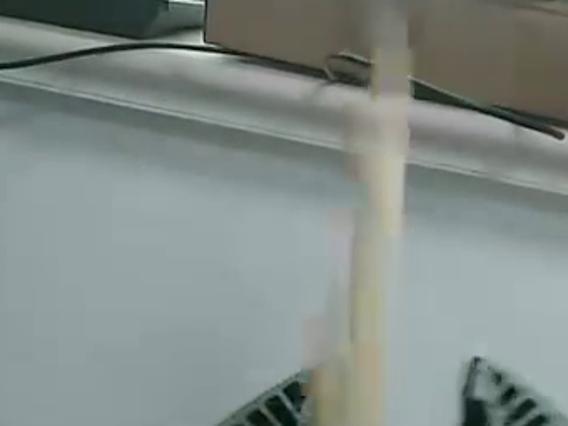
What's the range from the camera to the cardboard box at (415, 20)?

~30.7 centimeters

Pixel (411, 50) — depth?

~31.2 centimeters

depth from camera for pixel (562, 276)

~34.9 centimeters

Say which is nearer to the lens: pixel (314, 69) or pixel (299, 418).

pixel (299, 418)

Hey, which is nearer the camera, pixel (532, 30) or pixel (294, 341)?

pixel (532, 30)

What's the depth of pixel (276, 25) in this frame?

~33.1 centimeters

